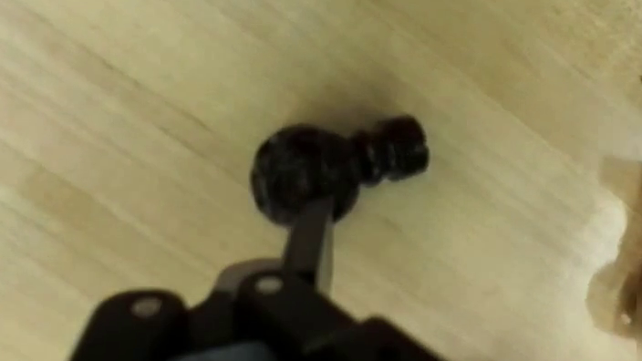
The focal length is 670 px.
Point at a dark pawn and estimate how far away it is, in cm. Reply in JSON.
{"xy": [315, 164], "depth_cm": 15.9}
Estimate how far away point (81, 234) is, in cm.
16.8
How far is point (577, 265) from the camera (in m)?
0.206
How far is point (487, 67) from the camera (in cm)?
19.3
